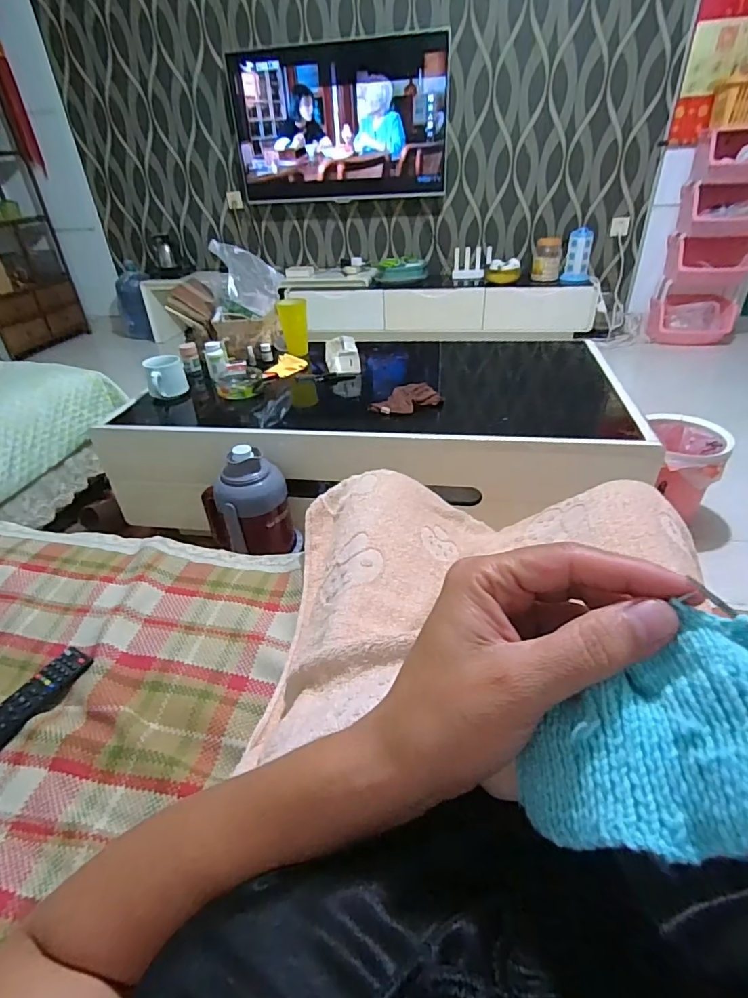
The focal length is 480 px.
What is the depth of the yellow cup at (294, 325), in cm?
149.6
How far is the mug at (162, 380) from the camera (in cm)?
127.1
